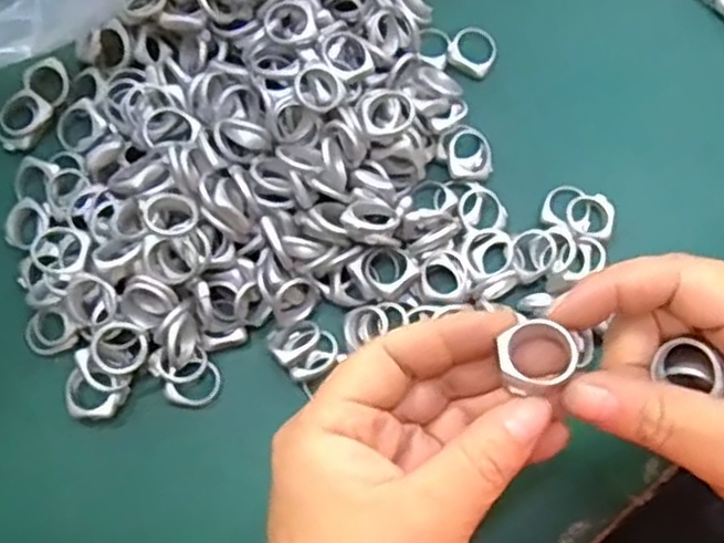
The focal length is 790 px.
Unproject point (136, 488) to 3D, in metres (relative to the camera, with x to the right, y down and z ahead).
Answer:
(-0.091, 0.089, 0.329)

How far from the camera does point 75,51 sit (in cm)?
37.7

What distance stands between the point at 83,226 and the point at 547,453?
212 millimetres

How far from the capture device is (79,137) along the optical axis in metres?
0.366

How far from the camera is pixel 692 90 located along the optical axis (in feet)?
1.190

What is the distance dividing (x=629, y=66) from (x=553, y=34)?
3.9 centimetres

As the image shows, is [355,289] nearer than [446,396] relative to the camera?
No

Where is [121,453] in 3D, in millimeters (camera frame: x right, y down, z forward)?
(-98, 75, 331)

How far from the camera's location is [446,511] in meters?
0.216

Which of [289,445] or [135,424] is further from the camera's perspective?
[135,424]

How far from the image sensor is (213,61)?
0.360m

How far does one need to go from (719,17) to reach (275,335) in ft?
0.836

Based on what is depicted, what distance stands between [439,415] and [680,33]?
0.231 metres

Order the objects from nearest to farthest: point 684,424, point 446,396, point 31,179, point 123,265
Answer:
1. point 684,424
2. point 446,396
3. point 123,265
4. point 31,179

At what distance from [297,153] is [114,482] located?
15.4cm

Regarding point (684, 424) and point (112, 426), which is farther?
point (112, 426)

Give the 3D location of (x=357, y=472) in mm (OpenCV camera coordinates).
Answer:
(-1, 58, 227)

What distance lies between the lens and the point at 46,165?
357 mm

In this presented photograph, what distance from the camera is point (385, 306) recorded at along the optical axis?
32.9 centimetres

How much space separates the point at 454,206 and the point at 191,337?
0.123 m

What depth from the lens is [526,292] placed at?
337 mm

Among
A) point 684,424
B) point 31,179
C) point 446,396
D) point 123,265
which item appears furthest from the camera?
point 31,179

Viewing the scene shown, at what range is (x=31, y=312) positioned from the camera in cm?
34.3
